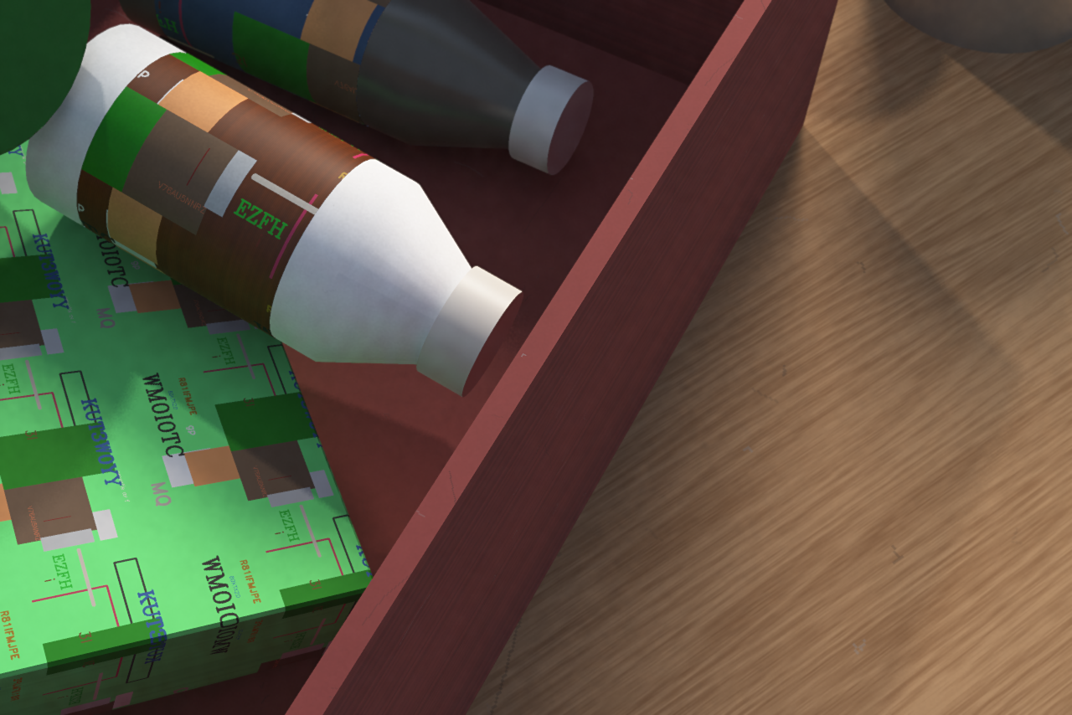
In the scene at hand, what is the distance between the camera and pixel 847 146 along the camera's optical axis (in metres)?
0.436

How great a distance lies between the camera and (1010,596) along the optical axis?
0.358 meters

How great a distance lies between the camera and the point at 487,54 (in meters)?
0.395

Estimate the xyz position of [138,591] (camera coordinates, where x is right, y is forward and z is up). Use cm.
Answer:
(-8.8, 29.8, -5.2)

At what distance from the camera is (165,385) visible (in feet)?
1.090

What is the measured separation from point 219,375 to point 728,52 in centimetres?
14.9

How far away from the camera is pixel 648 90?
44.4 cm

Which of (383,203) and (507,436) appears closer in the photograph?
(507,436)

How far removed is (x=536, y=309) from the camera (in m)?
0.399

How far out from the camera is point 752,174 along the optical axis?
15.25 inches

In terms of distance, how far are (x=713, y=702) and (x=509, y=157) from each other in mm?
183

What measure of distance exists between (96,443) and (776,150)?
0.218 m

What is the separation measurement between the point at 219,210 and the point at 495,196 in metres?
0.125

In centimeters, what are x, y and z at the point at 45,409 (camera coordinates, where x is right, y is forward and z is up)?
(-11.6, 31.7, -1.2)

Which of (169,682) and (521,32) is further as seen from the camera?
(521,32)

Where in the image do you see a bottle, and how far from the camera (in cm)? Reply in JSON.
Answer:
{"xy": [265, 213], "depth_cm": 31.2}

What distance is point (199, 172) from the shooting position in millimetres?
313
